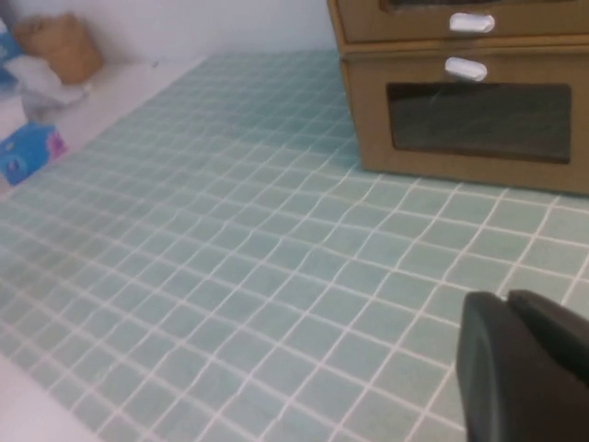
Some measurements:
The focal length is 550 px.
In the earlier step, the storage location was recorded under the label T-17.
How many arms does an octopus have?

An octopus has eight arms.

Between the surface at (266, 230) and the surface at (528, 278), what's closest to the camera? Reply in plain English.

The surface at (528, 278) is in front.

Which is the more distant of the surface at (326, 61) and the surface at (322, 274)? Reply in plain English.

The surface at (326, 61), by depth.

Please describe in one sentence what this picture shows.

The picture shows a tiled surface with a brown, cabinet-like object bearing pale handles at the back, a few blurred items at the left, and a dark gripper part at the lower right.

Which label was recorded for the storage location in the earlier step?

T-17

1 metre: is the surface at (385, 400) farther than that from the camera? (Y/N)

N

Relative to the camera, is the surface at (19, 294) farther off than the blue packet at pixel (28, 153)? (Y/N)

N

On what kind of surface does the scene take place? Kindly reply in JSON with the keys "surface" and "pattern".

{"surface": "tiled surface", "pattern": "grid of rectangular tiles with pale lines"}

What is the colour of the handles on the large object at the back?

White or pale grey

